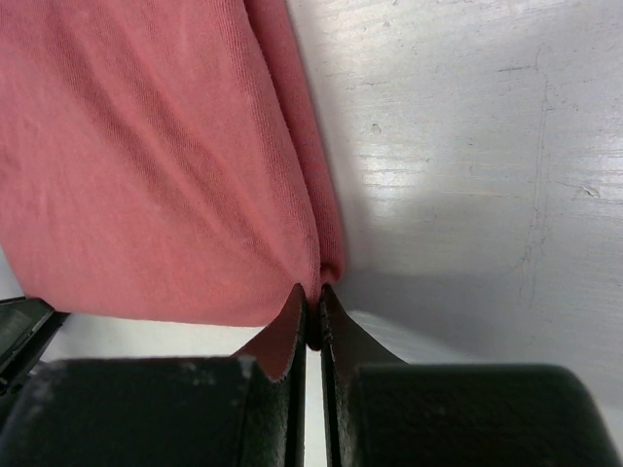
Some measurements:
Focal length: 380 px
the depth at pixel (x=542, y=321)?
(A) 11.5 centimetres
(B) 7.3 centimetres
A
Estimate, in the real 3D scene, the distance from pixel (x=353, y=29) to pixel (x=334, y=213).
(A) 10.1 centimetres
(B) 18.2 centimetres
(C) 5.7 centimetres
C
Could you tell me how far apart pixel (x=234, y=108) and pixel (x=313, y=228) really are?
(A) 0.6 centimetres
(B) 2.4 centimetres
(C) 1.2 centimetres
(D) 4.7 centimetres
D
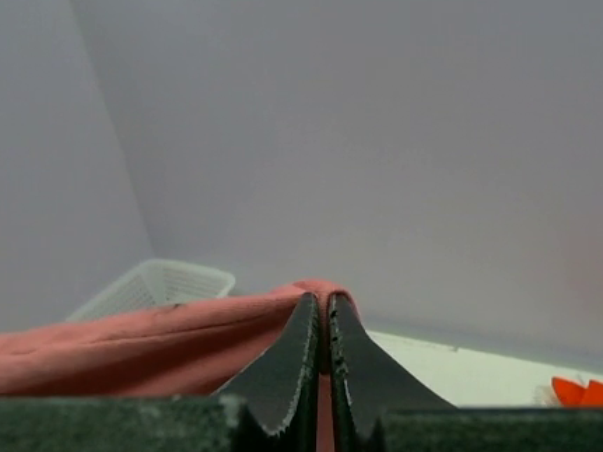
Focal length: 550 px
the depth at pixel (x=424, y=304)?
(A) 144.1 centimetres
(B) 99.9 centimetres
B
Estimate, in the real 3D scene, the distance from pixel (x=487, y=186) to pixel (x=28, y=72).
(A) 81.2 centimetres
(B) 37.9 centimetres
A
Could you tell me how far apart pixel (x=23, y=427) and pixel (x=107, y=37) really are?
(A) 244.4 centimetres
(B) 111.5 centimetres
B
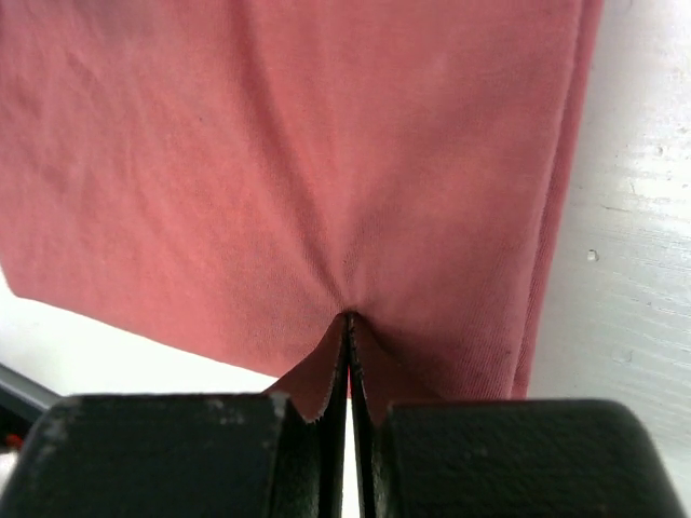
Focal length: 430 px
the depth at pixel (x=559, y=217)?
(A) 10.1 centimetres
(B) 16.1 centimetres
A
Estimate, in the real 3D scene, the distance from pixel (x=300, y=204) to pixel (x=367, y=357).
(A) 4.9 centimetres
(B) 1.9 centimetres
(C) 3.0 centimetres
A
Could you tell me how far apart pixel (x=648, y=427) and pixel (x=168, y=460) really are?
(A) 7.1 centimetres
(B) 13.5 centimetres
B
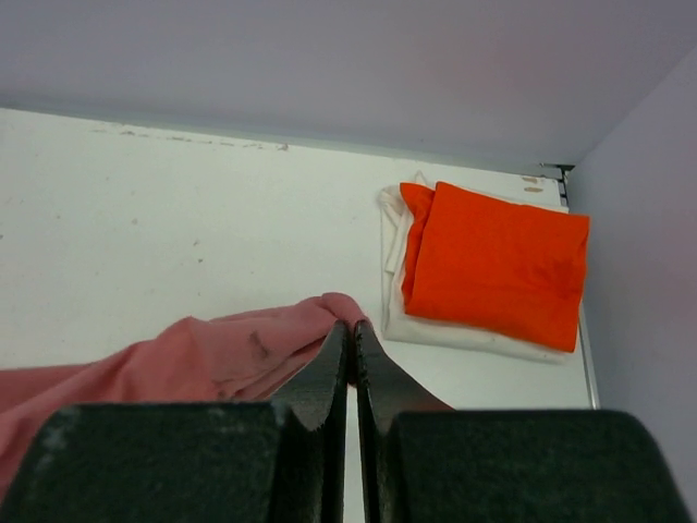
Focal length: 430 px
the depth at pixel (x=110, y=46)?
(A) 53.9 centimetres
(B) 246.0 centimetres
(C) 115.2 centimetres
A
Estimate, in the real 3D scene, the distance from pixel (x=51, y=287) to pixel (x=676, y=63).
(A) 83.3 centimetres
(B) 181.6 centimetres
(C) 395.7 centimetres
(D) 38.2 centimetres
A
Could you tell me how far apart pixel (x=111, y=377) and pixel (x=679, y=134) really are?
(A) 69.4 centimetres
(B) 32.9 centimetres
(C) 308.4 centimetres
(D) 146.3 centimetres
A
